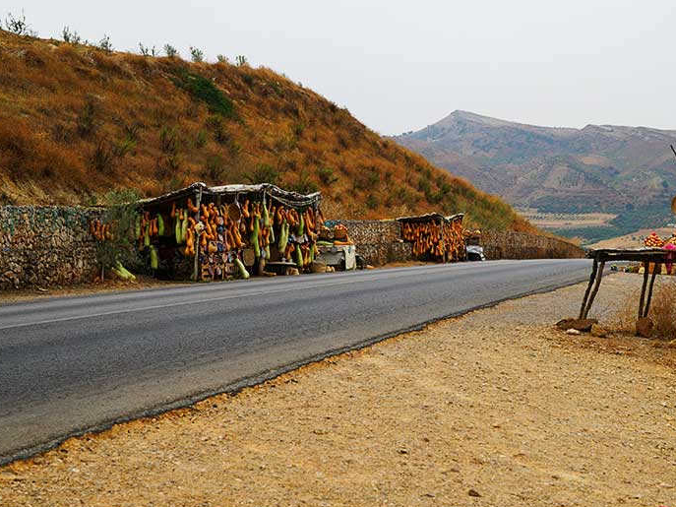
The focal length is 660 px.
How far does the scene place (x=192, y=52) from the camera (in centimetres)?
5166

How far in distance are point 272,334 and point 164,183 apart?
74.4 feet

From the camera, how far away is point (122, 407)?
5406mm

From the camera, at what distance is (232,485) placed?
3.95 meters

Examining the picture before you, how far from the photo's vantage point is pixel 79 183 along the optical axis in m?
25.2

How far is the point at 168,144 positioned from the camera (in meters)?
34.6

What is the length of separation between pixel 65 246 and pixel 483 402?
562 inches

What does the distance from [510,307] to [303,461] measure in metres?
9.10

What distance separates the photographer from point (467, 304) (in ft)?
41.8

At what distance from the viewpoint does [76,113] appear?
1267 inches

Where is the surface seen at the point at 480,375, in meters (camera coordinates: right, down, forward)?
(1.50, 1.28, 6.95)

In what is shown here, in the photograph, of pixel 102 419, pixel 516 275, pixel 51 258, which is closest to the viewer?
pixel 102 419

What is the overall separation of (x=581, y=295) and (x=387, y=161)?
40430mm

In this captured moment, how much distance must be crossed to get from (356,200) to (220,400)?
38.6 m

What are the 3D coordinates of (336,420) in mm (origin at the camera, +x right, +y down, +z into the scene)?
(-14, 1320, 5255)

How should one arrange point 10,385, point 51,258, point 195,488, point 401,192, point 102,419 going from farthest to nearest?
point 401,192, point 51,258, point 10,385, point 102,419, point 195,488

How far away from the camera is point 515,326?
408 inches

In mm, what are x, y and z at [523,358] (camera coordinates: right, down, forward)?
(2230, 1262, 7909)

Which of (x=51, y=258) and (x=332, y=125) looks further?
(x=332, y=125)

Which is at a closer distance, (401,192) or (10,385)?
(10,385)

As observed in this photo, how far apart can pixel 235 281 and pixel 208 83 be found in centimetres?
3030

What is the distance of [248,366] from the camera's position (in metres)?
6.91

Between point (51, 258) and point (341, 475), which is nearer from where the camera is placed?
point (341, 475)
